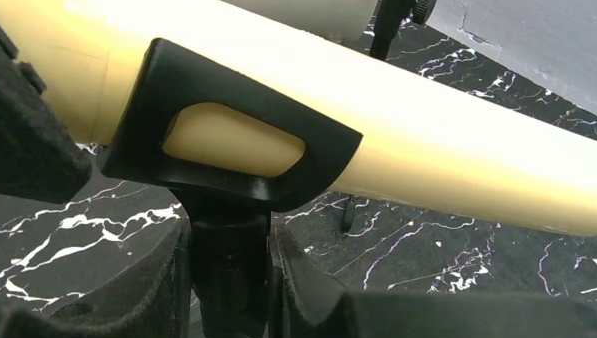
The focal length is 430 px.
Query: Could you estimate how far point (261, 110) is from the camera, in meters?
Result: It's 0.078 m away.
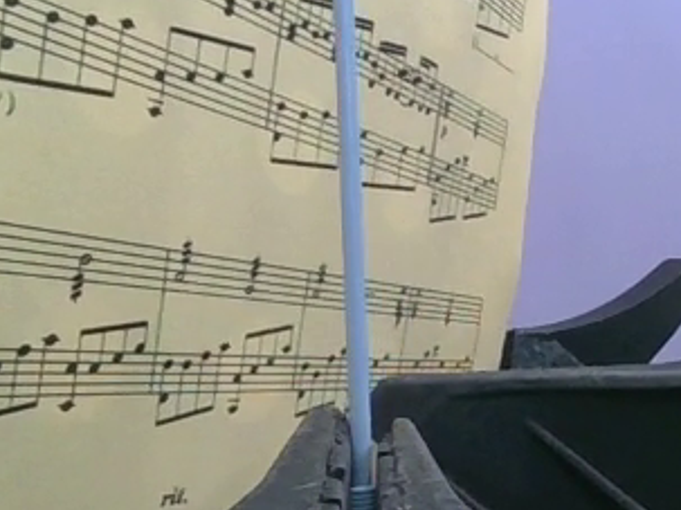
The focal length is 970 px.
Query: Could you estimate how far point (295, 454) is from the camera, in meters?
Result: It's 0.123 m away.
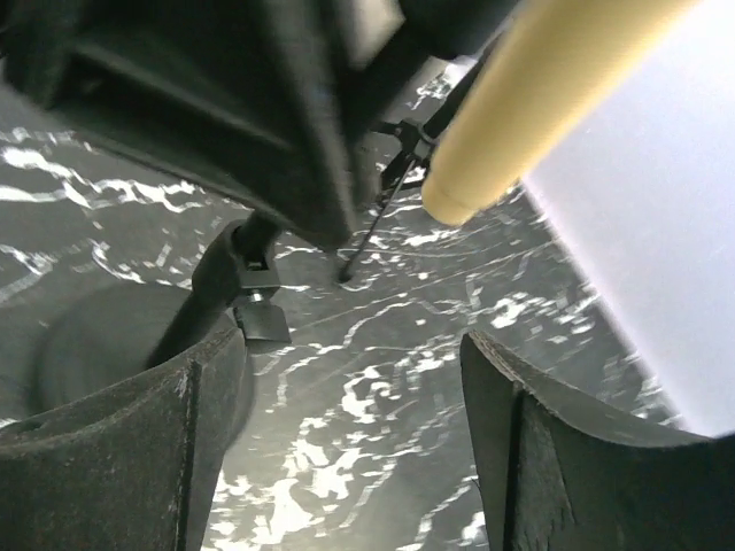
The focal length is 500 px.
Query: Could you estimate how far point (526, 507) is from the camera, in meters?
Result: It's 0.088 m away.
